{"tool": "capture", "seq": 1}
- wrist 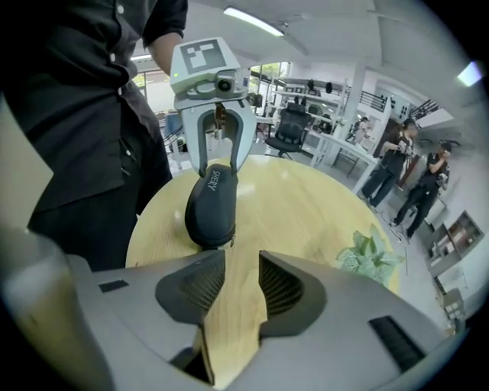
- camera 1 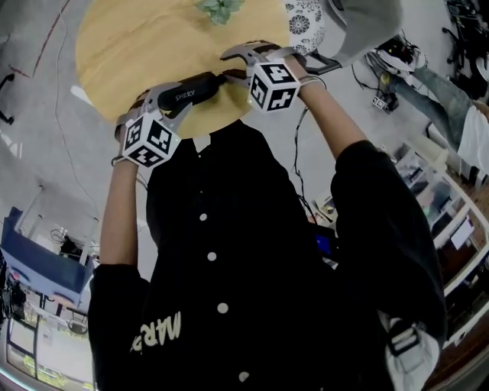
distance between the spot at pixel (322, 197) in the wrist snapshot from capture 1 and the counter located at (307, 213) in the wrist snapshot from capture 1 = 9.9 cm.
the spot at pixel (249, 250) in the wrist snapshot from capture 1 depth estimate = 15.7 cm.
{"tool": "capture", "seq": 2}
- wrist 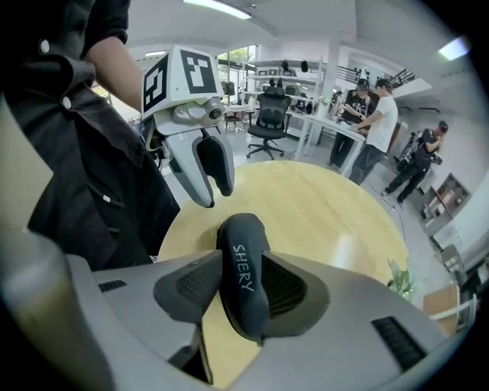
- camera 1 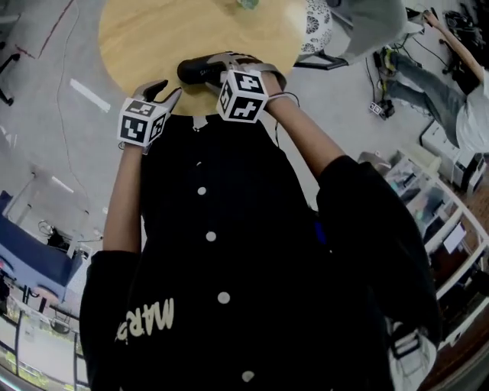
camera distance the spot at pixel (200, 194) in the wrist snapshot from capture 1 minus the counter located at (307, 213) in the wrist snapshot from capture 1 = -7.2 cm.
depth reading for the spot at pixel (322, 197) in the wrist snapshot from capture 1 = 27.3 cm.
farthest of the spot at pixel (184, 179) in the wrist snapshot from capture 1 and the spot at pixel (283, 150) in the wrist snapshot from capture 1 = The spot at pixel (283, 150) in the wrist snapshot from capture 1.
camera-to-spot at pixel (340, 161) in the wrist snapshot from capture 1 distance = 248.0 cm.
